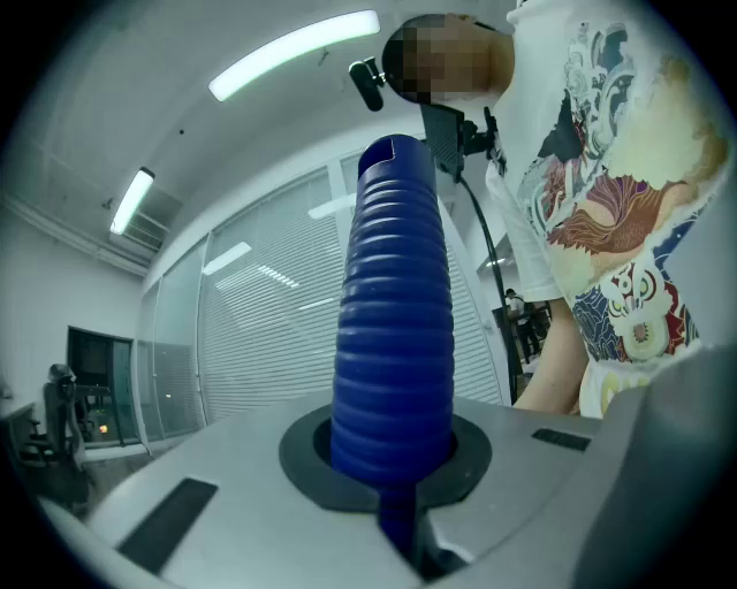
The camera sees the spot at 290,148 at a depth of 109.8 cm.
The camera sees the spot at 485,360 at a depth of 64.7 cm.
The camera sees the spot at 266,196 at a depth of 105.2 cm.
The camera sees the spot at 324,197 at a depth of 93.1 cm.
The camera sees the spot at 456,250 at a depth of 74.2 cm.
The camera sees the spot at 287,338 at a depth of 82.6 cm.
